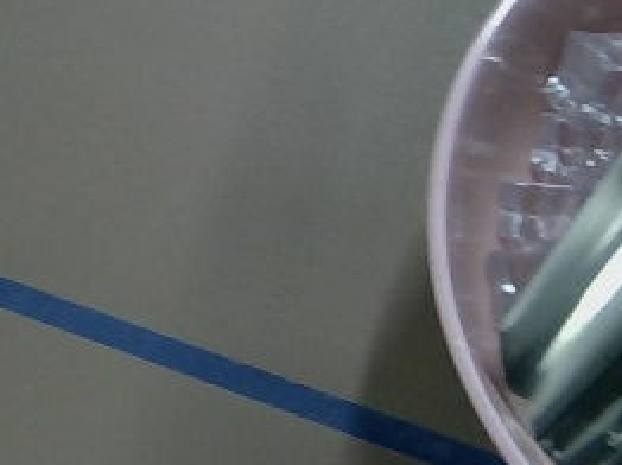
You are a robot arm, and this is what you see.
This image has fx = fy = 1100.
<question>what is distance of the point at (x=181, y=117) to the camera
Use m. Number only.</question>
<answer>0.387</answer>
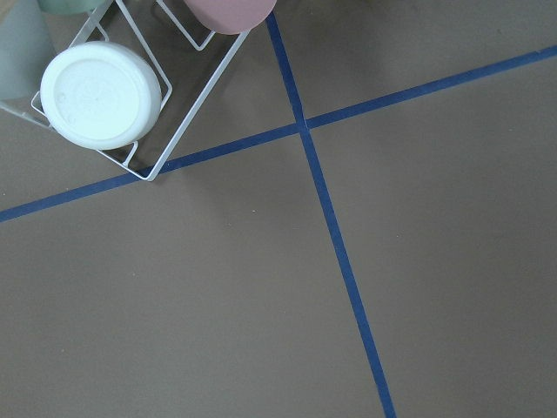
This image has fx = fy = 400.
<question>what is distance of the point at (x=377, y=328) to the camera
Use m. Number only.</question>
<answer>0.377</answer>
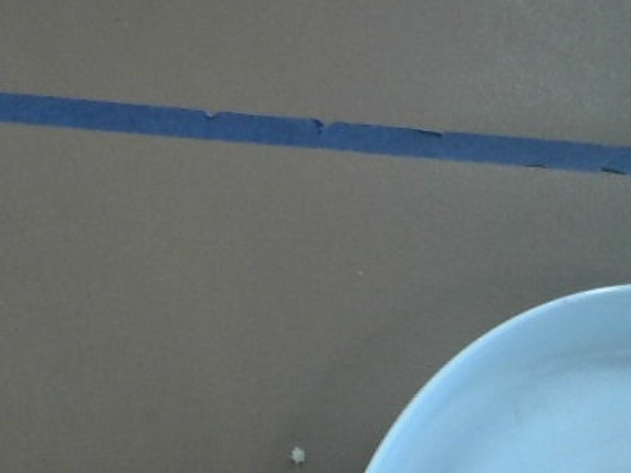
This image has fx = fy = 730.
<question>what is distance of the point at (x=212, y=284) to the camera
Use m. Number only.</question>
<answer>0.191</answer>
